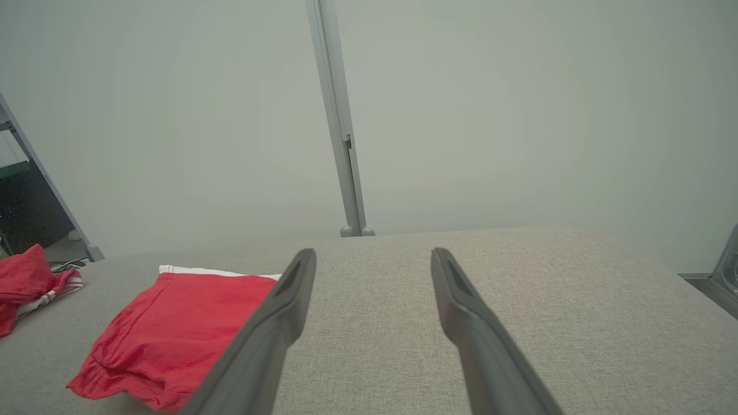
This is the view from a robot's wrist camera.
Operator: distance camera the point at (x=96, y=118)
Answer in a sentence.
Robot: Looking through the camera, the point at (x=96, y=118) is about 77.9 centimetres away.
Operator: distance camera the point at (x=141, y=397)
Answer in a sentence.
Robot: Looking through the camera, the point at (x=141, y=397) is about 22.3 centimetres away.
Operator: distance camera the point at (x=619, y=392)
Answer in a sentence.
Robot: Looking through the camera, the point at (x=619, y=392) is about 21.9 centimetres away.
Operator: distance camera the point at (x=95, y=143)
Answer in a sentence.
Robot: Looking through the camera, the point at (x=95, y=143) is about 81.4 centimetres away.
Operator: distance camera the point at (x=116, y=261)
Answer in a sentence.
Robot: Looking through the camera, the point at (x=116, y=261) is about 57.0 centimetres away.
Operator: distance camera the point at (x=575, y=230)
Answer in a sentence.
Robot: Looking through the camera, the point at (x=575, y=230) is about 46.6 centimetres away.
